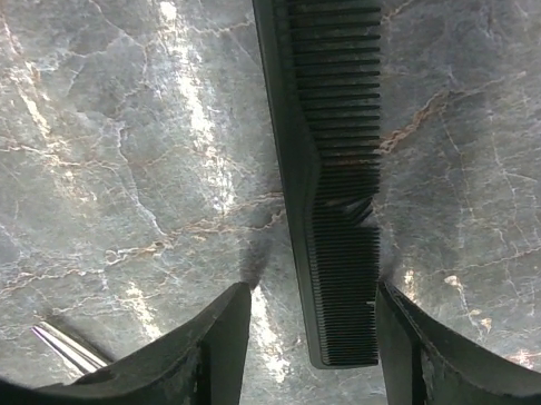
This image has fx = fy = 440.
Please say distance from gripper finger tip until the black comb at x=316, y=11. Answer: About 8.7 centimeters straight-line.
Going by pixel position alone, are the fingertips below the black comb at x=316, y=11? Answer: Yes.
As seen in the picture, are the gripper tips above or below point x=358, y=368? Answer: In the picture, the gripper tips are above point x=358, y=368.
